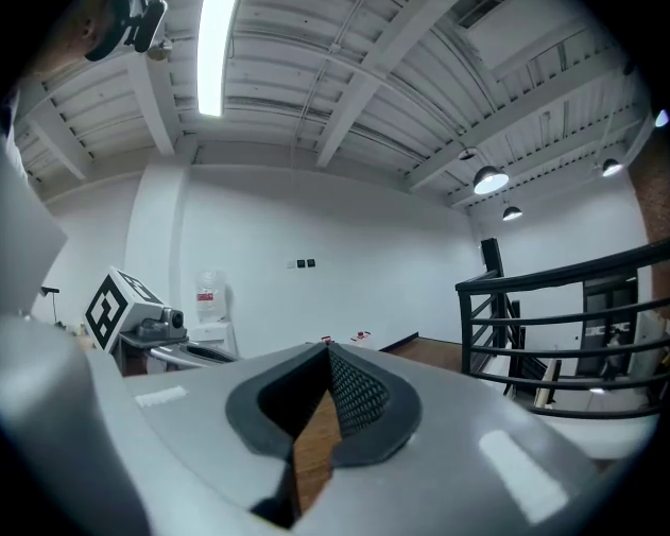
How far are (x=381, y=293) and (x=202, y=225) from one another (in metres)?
2.40

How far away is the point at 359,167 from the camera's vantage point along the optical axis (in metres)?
2.37

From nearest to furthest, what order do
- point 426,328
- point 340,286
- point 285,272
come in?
point 285,272 → point 340,286 → point 426,328

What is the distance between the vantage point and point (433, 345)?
2.04m

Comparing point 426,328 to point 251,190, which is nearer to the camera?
point 251,190

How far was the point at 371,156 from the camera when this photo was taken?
7.439 ft

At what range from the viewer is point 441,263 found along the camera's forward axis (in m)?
3.05

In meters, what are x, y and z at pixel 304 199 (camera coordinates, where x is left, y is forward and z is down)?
(0.394, 1.947, -0.888)

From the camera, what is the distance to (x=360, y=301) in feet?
6.83

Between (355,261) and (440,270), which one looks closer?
(355,261)

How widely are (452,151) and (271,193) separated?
2820 mm

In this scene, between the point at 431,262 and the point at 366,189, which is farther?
the point at 431,262

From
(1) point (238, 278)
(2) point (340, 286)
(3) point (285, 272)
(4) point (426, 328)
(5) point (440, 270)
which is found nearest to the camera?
(1) point (238, 278)

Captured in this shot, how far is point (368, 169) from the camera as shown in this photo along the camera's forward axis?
2.45 metres

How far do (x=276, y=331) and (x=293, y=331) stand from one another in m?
0.18

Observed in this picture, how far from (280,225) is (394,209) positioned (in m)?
1.94

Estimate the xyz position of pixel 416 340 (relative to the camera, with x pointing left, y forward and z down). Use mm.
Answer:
(-1340, 2369, 1186)

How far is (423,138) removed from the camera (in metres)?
1.87

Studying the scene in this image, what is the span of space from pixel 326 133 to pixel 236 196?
1.32 m

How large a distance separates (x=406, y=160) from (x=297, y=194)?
2.04m

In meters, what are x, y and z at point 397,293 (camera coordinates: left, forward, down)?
(-0.964, 2.383, 0.395)

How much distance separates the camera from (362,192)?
7.746ft

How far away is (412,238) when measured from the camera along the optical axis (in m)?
2.73
